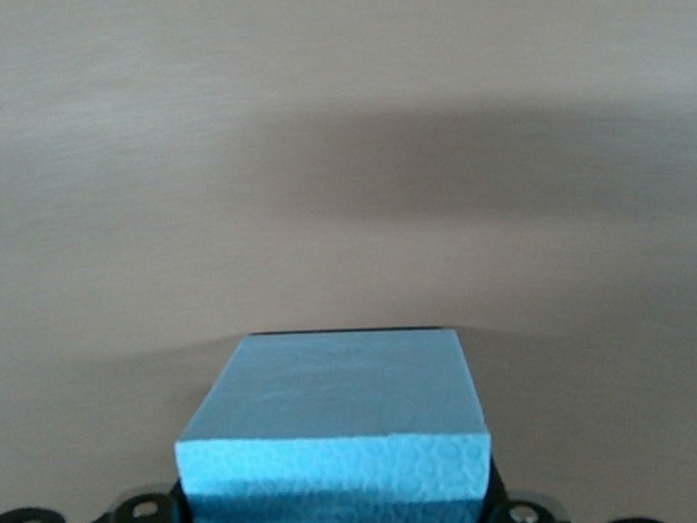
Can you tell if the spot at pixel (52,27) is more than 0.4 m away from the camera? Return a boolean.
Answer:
false
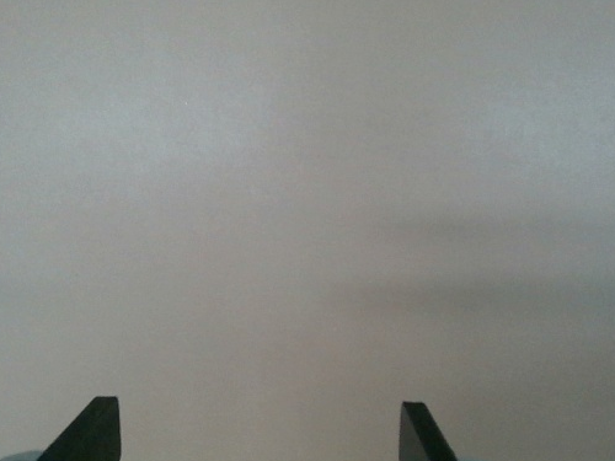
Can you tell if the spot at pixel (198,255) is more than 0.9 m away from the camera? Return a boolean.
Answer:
false
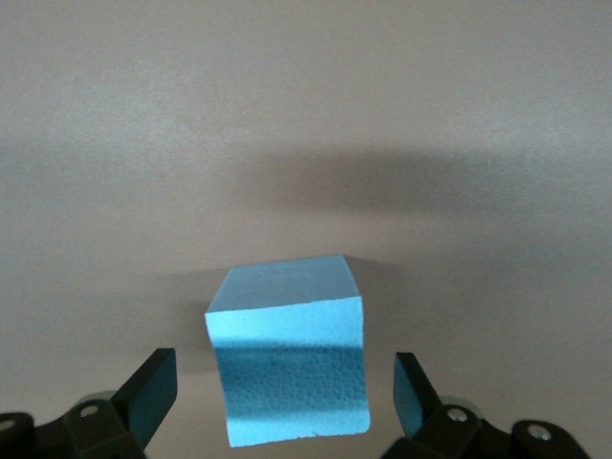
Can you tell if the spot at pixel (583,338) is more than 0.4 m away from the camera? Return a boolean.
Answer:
false
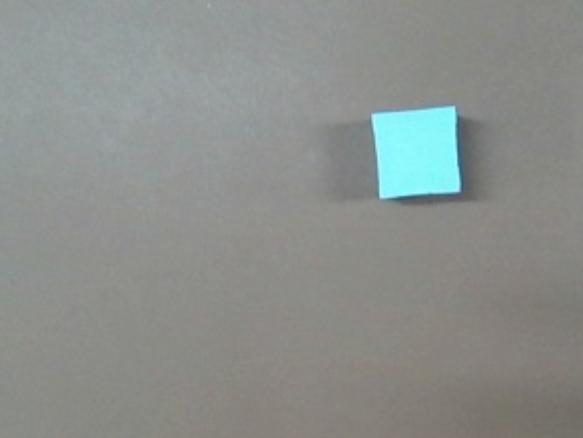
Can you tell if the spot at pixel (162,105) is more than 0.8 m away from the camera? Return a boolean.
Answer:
false
